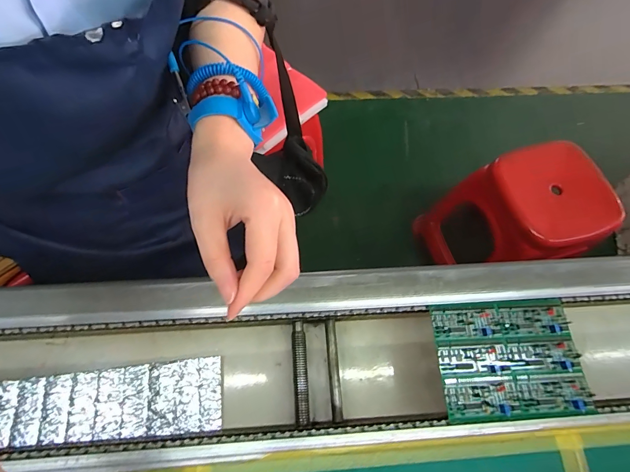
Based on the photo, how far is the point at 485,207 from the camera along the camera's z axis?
875 mm

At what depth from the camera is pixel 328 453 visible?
34.1cm

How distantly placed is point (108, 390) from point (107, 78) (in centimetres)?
42.0

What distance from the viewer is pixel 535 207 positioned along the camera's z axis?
0.80 meters

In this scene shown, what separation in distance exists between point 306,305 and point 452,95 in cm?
150.6

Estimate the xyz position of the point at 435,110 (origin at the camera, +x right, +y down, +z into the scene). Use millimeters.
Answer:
(521, -544, 1458)

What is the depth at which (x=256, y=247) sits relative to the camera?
20.2 centimetres

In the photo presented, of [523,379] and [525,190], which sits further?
[525,190]

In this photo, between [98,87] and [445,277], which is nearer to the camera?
[98,87]

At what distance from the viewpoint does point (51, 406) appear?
1.439 feet

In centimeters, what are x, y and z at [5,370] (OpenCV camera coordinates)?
(-41.7, 18.2, 45.4)

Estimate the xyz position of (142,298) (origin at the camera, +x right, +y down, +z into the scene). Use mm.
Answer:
(-199, 72, 390)

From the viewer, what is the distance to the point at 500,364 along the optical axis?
38.7 centimetres

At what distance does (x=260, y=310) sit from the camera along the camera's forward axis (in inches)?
15.61

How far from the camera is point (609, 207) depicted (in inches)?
32.01

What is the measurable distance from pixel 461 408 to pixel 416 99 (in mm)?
1422

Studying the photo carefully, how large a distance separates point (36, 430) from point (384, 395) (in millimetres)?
453

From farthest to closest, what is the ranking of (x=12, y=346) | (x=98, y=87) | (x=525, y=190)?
(x=525, y=190), (x=12, y=346), (x=98, y=87)

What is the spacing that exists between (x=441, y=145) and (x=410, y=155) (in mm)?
126

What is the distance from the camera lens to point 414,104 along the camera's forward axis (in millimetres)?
1483

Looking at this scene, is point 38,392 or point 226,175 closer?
point 226,175

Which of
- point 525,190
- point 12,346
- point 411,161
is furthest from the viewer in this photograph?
point 411,161

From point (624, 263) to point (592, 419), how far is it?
203 millimetres
